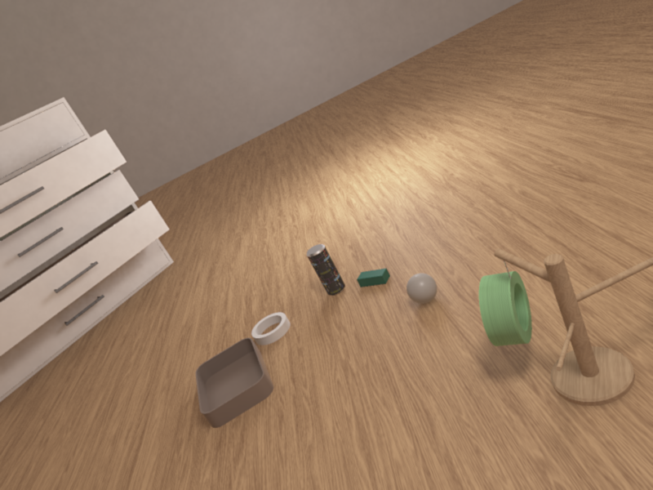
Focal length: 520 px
Find the distance between the block at <373, 278> and the camera.
A. 1.30 m
B. 0.64 m
C. 0.31 m
D. 2.66 m
A
How far does the camera sit from the ball at <421, 288>?
A. 2.19 m
B. 1.11 m
B
Between point <137, 279> and point <563, 376>, what's closest to the camera?
A. point <137, 279>
B. point <563, 376>
B
How much further away from here is point <167, 278> than point <563, 305>?
A. 0.85 m
B. 1.41 m
B
